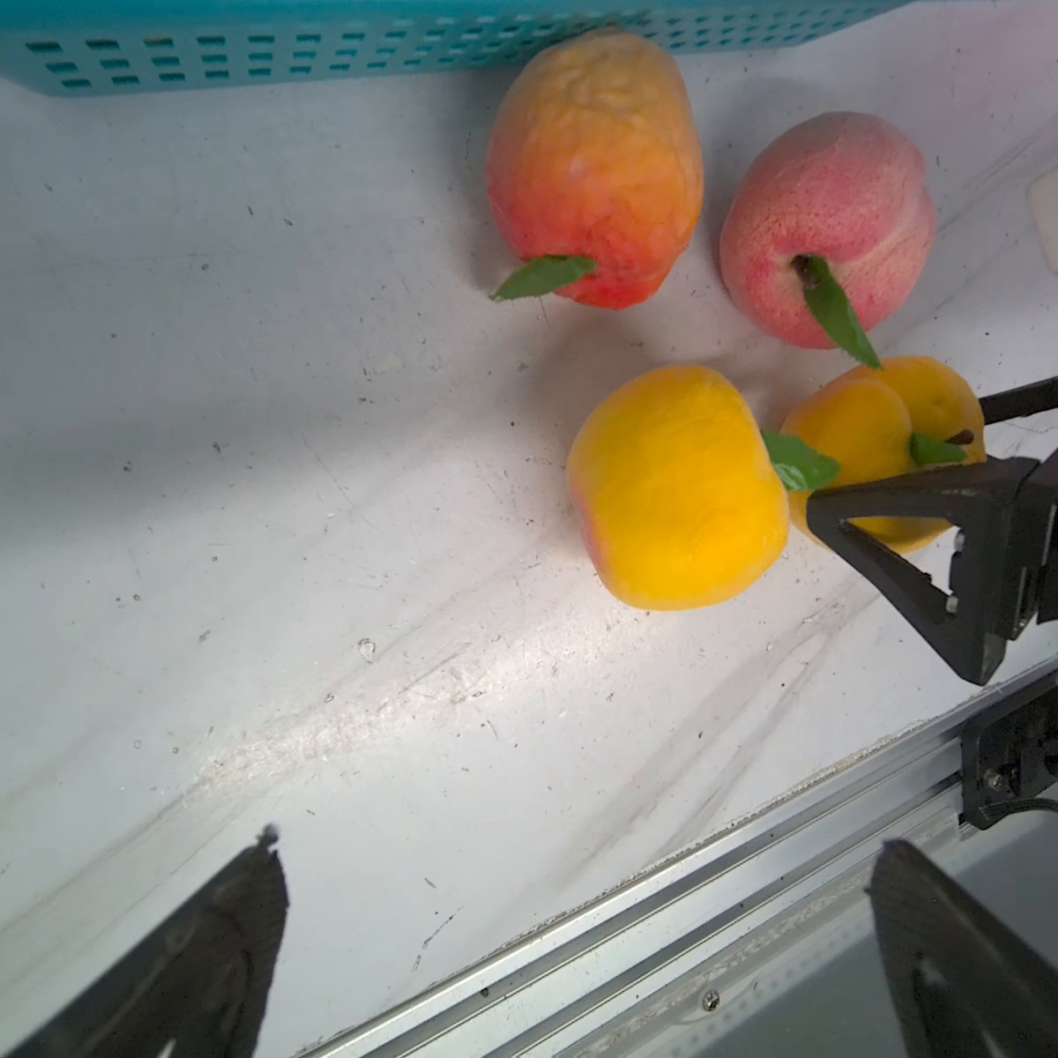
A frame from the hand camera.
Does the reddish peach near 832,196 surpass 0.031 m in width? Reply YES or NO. YES
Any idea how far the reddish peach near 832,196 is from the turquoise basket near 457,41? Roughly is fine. about 12 cm
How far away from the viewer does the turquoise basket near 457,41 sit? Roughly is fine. about 17 cm
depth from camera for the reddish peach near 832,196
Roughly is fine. about 19 cm
